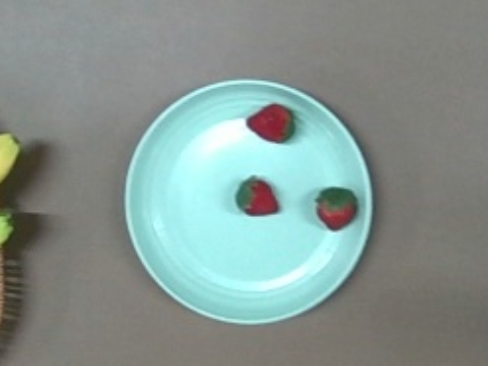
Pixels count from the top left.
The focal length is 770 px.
The pale mint-green plate less wide than 50 cm?
[A] No [B] Yes
Answer: B
